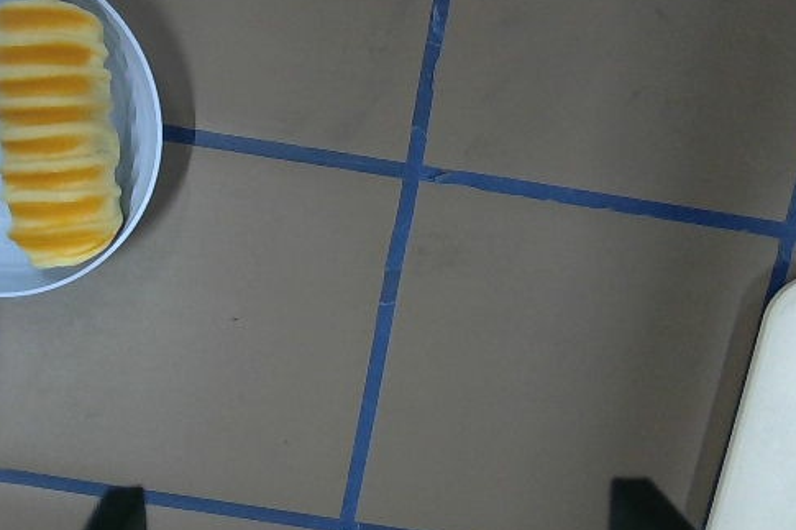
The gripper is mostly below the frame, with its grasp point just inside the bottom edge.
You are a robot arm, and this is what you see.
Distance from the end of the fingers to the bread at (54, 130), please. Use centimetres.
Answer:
32cm
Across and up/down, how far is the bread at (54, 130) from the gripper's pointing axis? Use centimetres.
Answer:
left: 16cm, up: 9cm
